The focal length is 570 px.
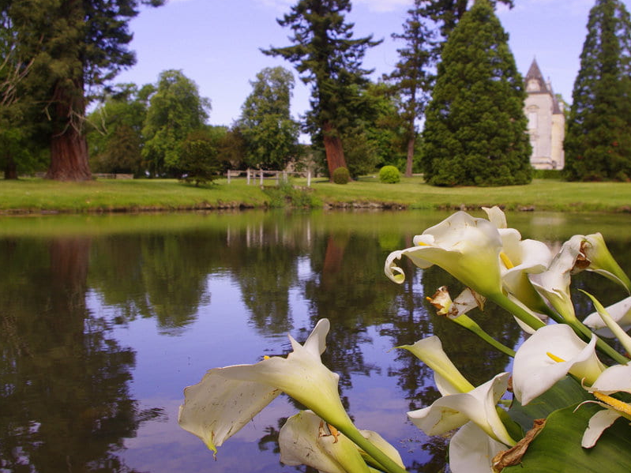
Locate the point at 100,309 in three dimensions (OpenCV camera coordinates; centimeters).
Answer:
(-136, 47, 375)

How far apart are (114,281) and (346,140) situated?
32.3 meters

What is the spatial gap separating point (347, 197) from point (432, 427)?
2021 centimetres

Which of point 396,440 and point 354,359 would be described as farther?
point 354,359

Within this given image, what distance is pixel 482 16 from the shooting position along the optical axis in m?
27.4

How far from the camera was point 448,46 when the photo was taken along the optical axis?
27643 millimetres

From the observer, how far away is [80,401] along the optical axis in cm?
211

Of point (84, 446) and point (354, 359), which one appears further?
point (354, 359)

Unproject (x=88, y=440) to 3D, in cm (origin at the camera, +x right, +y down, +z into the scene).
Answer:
(-68, 61, 177)

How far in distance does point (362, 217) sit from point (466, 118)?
14.2 m

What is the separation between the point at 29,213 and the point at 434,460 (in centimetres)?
1549

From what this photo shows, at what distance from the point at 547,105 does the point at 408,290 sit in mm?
46864

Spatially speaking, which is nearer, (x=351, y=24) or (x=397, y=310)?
(x=397, y=310)

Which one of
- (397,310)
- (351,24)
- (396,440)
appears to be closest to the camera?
(396,440)

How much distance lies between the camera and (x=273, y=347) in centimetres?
283

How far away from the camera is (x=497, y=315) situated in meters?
3.55

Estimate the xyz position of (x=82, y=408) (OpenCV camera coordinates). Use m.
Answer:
(-0.80, 0.59, 2.04)

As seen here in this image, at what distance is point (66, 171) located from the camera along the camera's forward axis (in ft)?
69.5

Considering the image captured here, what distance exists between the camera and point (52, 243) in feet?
25.4

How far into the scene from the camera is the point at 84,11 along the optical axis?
789 inches

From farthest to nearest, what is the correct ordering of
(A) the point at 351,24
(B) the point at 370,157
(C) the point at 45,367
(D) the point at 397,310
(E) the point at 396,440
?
(B) the point at 370,157
(A) the point at 351,24
(D) the point at 397,310
(C) the point at 45,367
(E) the point at 396,440

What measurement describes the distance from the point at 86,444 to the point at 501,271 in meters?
1.42

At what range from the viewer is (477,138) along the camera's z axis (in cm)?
2662
